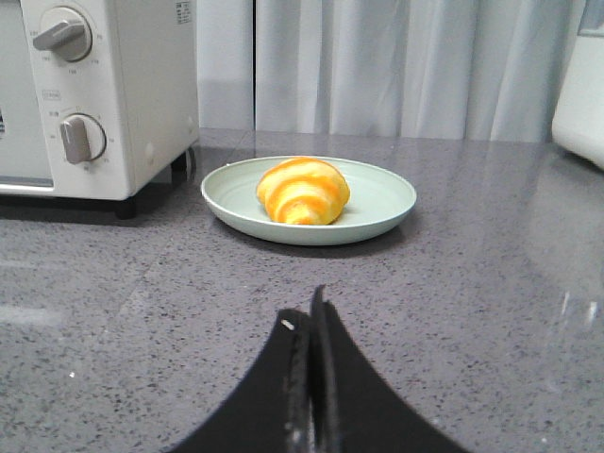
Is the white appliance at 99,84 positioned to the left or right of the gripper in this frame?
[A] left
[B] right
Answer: [A] left
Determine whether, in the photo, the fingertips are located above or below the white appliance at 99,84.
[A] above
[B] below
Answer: [B] below
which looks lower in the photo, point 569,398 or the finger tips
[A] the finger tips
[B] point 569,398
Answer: [B] point 569,398
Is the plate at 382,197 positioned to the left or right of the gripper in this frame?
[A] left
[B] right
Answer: [B] right
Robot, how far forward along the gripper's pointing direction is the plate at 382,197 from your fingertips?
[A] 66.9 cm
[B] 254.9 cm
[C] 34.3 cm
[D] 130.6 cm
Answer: [C] 34.3 cm
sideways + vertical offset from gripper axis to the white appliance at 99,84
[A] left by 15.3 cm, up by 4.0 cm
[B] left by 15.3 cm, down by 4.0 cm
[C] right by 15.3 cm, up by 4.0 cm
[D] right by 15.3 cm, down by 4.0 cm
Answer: [A] left by 15.3 cm, up by 4.0 cm
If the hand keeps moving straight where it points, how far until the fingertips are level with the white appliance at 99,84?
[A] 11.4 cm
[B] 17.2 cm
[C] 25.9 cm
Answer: [C] 25.9 cm
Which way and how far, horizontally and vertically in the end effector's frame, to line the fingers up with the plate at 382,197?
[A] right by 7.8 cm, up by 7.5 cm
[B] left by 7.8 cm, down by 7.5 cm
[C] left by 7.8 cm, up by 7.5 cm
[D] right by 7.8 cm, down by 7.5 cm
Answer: [D] right by 7.8 cm, down by 7.5 cm
